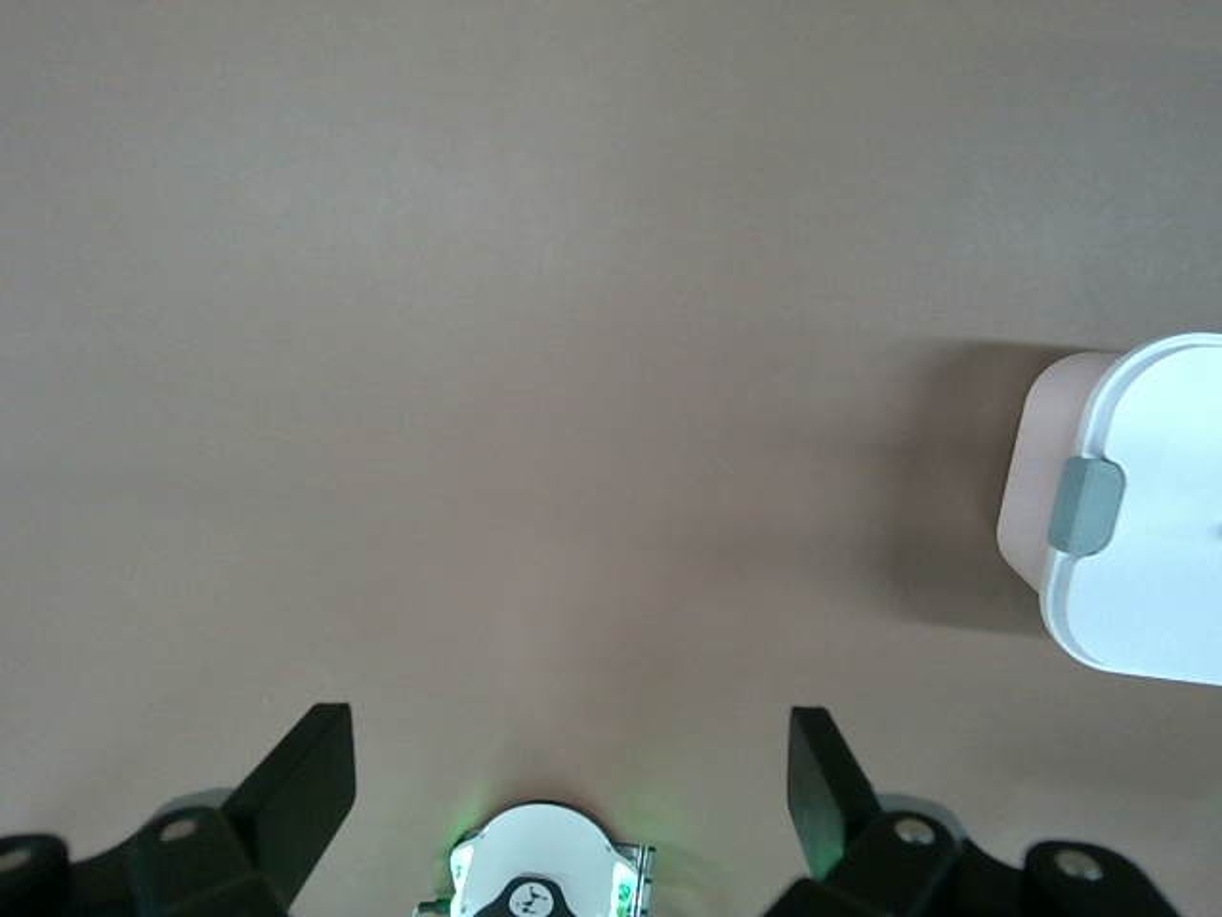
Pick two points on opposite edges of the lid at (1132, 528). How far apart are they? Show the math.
Real size ≈ 22.0 cm
Opposite edges: (1132, 354), (1132, 673)
Size in the image = 673 - 354 = 319 px
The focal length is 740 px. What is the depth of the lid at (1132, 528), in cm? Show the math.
Distance = focal length × real size / size in the image = 740 × 22.0 / 319 = 51.0 cm
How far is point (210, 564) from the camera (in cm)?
68.0
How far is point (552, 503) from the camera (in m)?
0.66
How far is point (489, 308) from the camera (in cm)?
62.0
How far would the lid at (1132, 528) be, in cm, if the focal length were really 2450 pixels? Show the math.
Distance = focal length × real size / size in the image = 2450 × 22.0 / 319 = 169.0 cm
